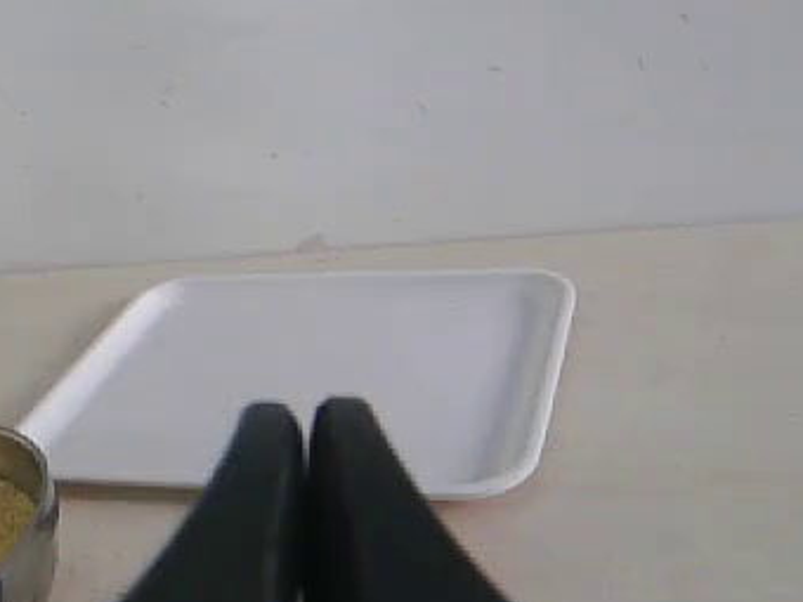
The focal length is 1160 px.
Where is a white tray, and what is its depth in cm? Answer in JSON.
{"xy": [449, 352], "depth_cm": 58.7}
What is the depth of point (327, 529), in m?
0.09
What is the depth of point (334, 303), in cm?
66.0
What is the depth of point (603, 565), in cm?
42.8
